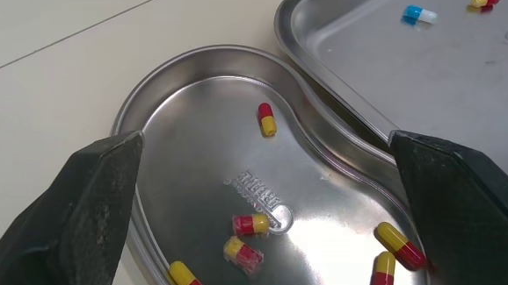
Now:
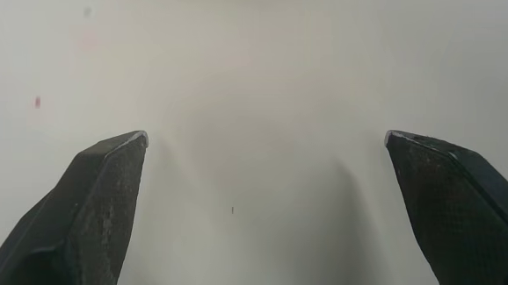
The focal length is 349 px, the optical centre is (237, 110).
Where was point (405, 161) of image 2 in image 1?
on the gripper
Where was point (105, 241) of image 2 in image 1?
on the gripper
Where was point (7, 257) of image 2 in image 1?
on the gripper
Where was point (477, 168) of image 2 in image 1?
on the gripper
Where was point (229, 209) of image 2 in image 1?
out of view
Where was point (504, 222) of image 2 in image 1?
on the gripper
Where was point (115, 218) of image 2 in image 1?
on the gripper
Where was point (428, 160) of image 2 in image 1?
on the gripper
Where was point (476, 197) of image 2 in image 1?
on the gripper
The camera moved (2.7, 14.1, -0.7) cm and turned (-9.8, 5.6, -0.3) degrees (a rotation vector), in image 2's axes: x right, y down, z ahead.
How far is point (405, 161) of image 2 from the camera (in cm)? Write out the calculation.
Same point in image 1: it moves with the camera, so can't triangulate
Depth ≈ 9.2 cm
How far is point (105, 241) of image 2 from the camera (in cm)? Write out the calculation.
Same point in image 1: it moves with the camera, so can't triangulate
Depth ≈ 6.9 cm
